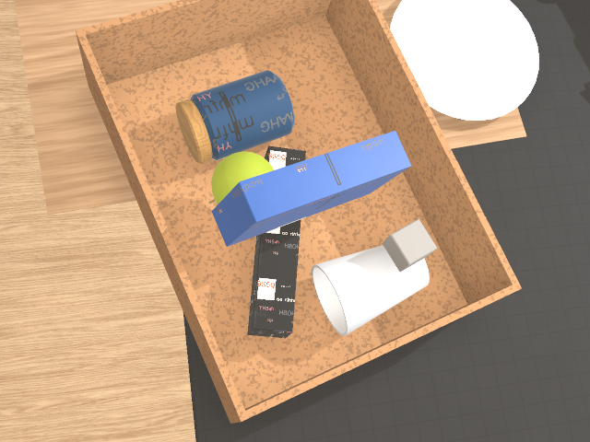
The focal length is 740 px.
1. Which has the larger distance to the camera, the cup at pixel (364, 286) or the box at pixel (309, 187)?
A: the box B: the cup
B
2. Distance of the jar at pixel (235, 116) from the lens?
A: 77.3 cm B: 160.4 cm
A
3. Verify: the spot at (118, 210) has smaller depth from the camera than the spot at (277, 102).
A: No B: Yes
A
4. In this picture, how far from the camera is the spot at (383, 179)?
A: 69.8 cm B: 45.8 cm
A
